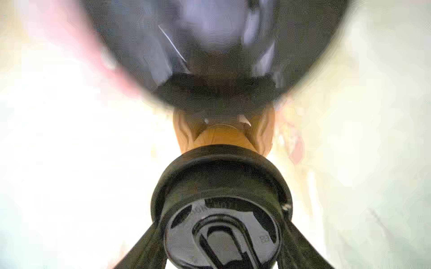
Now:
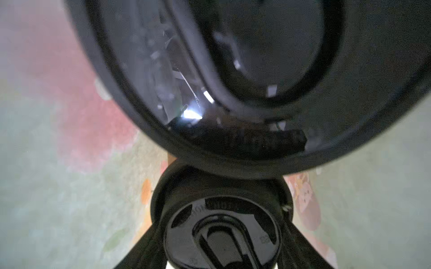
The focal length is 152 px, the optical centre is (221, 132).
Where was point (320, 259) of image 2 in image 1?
on the gripper
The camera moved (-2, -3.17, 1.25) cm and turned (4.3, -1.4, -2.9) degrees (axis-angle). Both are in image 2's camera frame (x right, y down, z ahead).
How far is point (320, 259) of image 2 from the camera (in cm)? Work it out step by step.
Match in image 1: it moves with the camera, so can't triangulate
Estimated depth ≈ 6.0 cm
